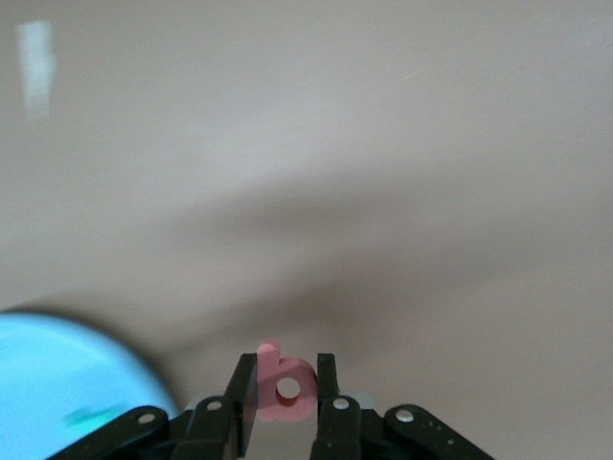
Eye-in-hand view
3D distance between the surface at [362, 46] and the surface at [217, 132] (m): 0.10
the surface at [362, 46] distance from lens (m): 0.23
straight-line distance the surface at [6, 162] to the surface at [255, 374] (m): 0.21
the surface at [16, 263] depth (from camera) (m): 0.24
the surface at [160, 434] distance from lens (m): 0.11
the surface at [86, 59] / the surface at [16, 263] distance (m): 0.14
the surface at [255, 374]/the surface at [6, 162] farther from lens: surface at [6, 162]
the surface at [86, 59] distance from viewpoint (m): 0.22
